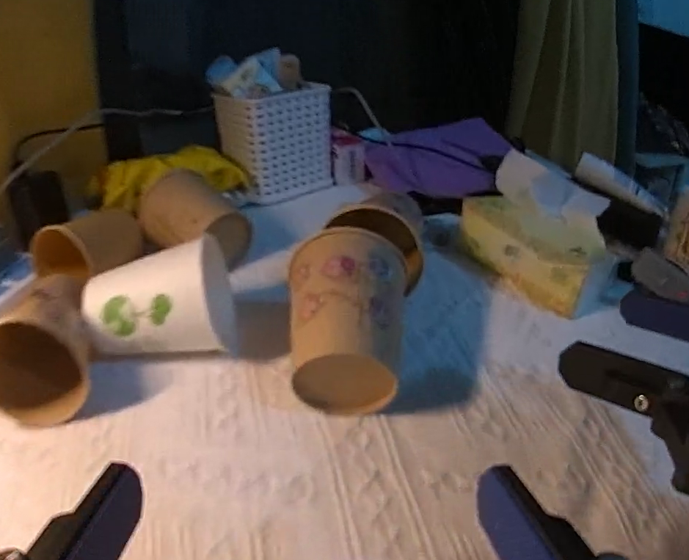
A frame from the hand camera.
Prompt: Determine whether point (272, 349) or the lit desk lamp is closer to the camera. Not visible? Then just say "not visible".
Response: not visible

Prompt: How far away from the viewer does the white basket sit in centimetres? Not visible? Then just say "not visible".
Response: 43.2

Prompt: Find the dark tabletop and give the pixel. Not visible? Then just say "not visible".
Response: not visible

